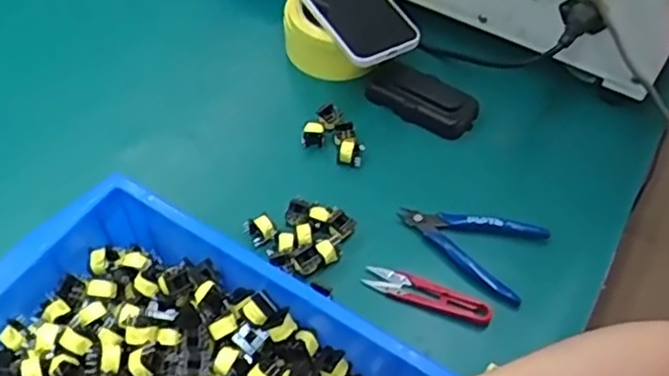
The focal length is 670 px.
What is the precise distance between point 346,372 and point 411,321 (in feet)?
0.29

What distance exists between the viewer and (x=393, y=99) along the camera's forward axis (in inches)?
24.49

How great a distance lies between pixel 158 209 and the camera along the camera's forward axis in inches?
18.41

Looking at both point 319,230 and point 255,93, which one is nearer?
point 319,230

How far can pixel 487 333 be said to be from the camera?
51.3cm

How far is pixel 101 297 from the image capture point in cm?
45.4

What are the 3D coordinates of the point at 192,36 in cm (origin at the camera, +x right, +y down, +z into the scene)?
(-14.9, -15.9, 70.1)

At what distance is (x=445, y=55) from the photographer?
658 mm

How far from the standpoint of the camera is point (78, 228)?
0.47m

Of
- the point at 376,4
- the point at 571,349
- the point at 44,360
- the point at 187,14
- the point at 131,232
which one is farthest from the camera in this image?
the point at 187,14

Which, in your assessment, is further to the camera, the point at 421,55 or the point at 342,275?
the point at 421,55

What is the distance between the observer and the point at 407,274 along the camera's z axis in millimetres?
537

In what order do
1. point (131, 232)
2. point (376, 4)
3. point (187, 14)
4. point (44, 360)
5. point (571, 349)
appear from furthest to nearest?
point (187, 14)
point (376, 4)
point (131, 232)
point (44, 360)
point (571, 349)

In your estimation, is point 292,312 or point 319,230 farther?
point 319,230

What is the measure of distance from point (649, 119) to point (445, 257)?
22.4cm

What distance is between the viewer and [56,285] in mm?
462

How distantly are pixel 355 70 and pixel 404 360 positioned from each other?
0.29 metres

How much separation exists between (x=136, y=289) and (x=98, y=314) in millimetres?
30

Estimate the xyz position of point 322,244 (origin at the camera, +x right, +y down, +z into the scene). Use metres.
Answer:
(-0.010, 0.045, 0.532)

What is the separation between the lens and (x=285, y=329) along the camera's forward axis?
0.44 meters

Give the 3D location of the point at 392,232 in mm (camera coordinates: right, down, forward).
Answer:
(48, 37, 559)

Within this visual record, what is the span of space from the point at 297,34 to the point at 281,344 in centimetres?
30.9

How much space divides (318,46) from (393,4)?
0.08 metres
